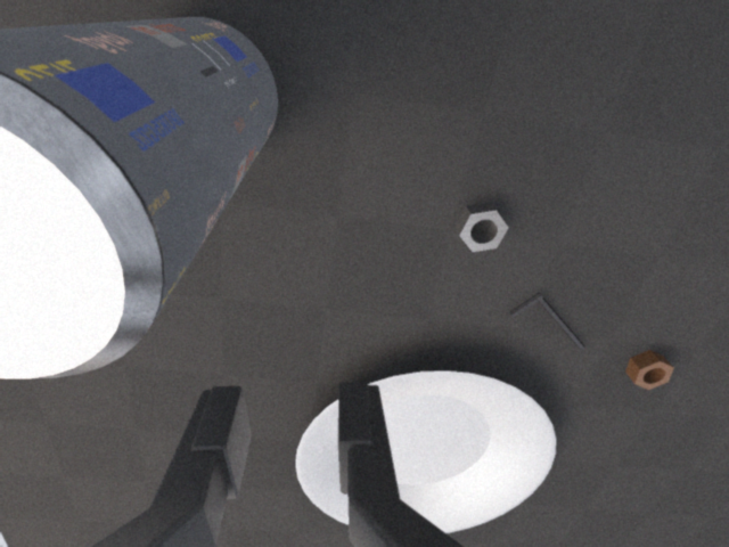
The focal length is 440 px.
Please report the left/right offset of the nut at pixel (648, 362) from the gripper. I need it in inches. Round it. 7 to the right
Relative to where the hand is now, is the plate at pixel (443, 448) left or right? right
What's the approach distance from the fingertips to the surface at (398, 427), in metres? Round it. 0.11
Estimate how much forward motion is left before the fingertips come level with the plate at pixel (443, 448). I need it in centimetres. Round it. 11
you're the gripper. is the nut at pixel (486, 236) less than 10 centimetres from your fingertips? no
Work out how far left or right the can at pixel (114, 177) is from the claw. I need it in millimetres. 17 to the left
